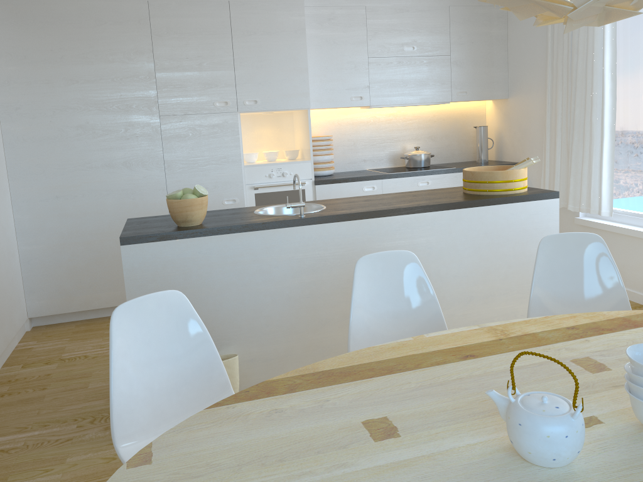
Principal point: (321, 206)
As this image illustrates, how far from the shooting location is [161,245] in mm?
2633

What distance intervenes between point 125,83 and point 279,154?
152cm

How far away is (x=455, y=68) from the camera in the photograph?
16.7 ft

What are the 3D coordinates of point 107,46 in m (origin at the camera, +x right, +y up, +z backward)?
(-1.58, 1.18, -4.11)

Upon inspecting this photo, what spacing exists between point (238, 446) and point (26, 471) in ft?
5.70

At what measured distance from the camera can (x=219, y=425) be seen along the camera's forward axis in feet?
4.28

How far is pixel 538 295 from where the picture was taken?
7.57 feet

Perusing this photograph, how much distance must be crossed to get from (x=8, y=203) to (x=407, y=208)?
9.48 ft

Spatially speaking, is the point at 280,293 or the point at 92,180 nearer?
the point at 280,293

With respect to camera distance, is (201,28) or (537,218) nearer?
(537,218)

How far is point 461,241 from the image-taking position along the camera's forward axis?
10.1 ft

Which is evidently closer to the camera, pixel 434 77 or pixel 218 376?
pixel 218 376

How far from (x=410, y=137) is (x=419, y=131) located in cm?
11

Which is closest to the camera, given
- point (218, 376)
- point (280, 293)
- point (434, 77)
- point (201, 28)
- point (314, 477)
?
point (314, 477)

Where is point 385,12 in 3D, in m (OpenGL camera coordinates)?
(0.56, 1.69, -4.86)

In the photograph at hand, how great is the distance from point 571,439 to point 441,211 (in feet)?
6.61

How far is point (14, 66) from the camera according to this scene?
396cm

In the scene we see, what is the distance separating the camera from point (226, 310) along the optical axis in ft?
9.04

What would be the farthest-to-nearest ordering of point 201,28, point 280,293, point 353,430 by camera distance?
point 201,28, point 280,293, point 353,430

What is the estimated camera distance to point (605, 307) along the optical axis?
2291 mm

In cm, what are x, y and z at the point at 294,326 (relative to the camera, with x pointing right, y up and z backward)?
(-14, -62, -286)

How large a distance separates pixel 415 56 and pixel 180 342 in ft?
12.6

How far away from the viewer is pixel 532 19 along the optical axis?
484 centimetres
